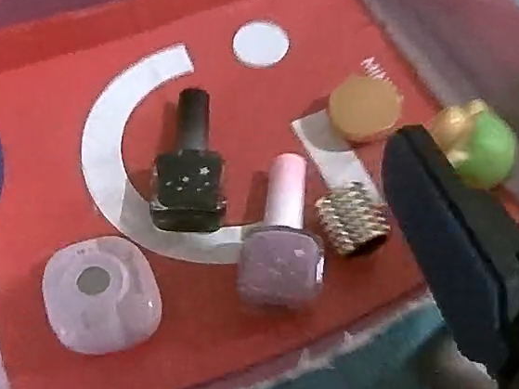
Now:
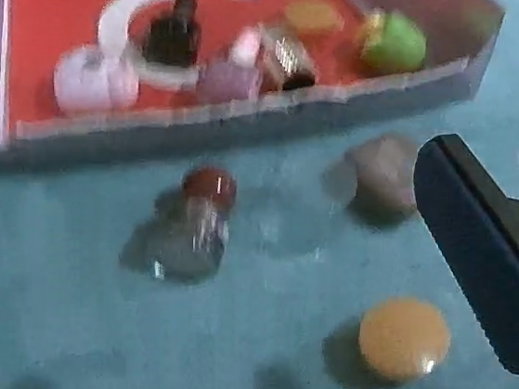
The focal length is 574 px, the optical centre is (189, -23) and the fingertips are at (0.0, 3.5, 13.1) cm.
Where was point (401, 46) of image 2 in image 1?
[492, 157]
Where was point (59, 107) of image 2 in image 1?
[62, 347]
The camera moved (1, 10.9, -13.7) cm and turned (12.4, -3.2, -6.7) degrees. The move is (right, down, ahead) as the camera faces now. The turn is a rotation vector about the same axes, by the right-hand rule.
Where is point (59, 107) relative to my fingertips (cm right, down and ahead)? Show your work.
In image 1: (62, 347)
Lens distortion: too large to triangulate
Estimated depth ≈ 29.6 cm
Right of the camera ≈ -6.9 cm
Down from the camera ≈ 6.9 cm
From the fingertips = (right, down, depth) − fingertips = (-6.9, 6.9, 29.6) − (0.0, 3.5, 13.1) = (-6.9, 3.4, 16.5) cm
Is that point where the fingertips would close? no
